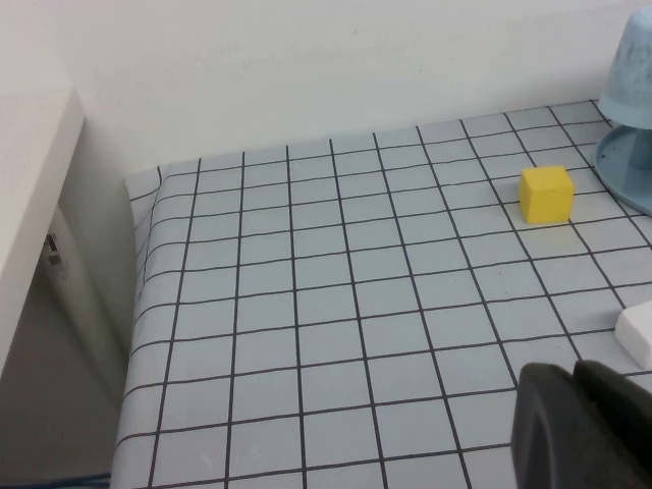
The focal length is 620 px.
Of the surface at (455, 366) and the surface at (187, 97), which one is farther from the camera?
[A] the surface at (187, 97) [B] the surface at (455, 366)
A

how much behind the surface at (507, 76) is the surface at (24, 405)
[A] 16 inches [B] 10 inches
B

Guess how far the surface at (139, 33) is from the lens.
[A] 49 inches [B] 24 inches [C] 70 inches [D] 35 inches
B

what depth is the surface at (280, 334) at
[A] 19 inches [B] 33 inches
A

